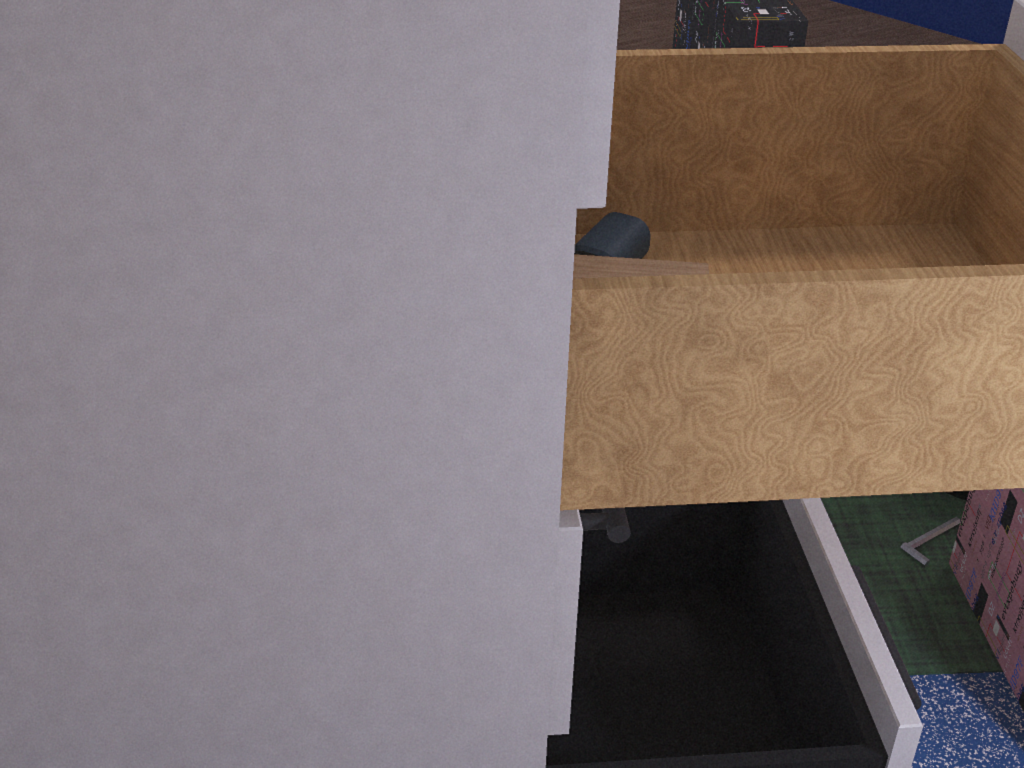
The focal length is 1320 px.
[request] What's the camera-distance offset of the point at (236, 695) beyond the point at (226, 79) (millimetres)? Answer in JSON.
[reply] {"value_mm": 154}
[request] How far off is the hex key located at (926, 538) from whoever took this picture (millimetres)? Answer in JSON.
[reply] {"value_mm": 931}
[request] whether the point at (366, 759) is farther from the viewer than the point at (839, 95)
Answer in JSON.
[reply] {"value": false}
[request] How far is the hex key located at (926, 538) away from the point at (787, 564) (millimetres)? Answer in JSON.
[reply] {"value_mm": 211}
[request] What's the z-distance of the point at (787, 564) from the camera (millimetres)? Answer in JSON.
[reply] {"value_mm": 767}
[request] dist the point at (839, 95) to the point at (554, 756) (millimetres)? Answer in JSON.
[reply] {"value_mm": 399}
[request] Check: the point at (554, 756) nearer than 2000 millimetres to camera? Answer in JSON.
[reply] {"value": true}
